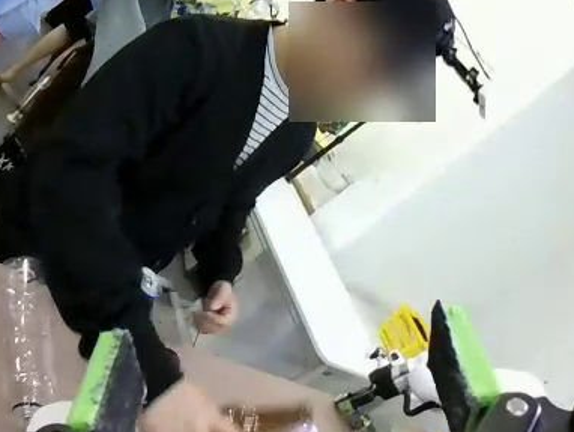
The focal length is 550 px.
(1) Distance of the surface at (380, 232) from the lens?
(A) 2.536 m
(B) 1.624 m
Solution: A
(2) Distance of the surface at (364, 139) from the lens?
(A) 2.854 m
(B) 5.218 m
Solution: A
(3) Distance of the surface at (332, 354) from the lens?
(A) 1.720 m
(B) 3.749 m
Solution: A
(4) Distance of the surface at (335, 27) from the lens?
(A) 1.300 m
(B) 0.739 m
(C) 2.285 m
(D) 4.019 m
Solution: B
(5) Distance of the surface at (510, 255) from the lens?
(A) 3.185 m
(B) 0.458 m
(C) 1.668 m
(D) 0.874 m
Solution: A
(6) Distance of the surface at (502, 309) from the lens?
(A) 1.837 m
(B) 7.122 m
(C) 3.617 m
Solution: C
